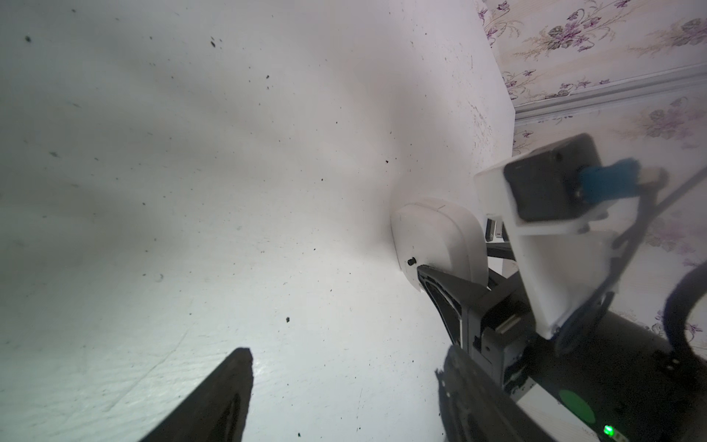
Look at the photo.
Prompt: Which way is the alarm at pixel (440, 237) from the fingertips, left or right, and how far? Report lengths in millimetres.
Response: Something like 72 mm to the right.

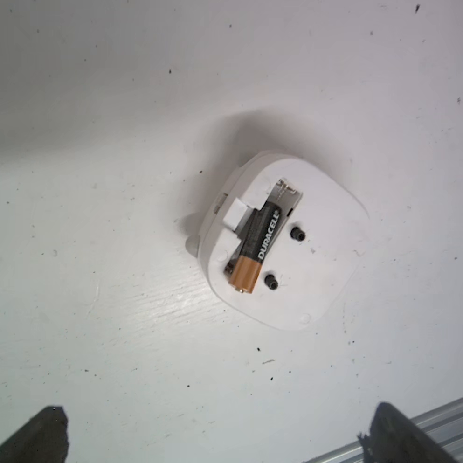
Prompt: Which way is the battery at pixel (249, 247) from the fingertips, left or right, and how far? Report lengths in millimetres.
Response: Something like 16 mm to the right.

